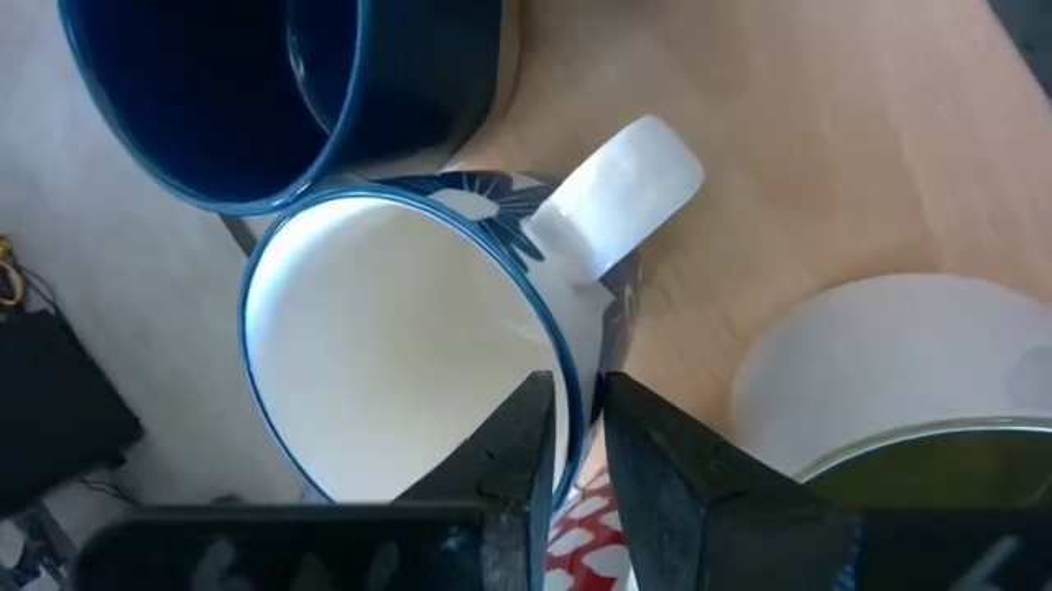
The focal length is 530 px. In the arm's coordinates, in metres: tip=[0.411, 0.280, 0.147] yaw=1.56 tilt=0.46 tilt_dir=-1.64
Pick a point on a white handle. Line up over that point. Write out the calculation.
White handle: at (620, 186)
Where the gripper would land: (678, 278)
Error right in the image ≈ 0.005 m, after correcting for the viewing angle (in raw pixels, the point is left of the landing spot)
Error up in the image ≈ 0.042 m
Image right, in the arm's axes = (cos(yaw), sin(yaw)) = (cos(1.56), sin(1.56)) = (0.011, 1.000)
Image up, in the arm's axes = (-sin(yaw), cos(yaw)) = (-1.000, 0.011)
Move = error right * image right + error up * image up = 0.005 * (0.011, 1.000) + 0.042 * (-1.000, 0.011) = (-0.042, 0.005) m
New position = tip + move = (0.411, 0.280) + (-0.042, 0.005) = (0.369, 0.285) m
Distance to move = sqrt((-0.042)^2 + 0.005^2) = 0.042 m
Lined up to begin with (within 0.02 m)? 0.042 >= 0.02, so no
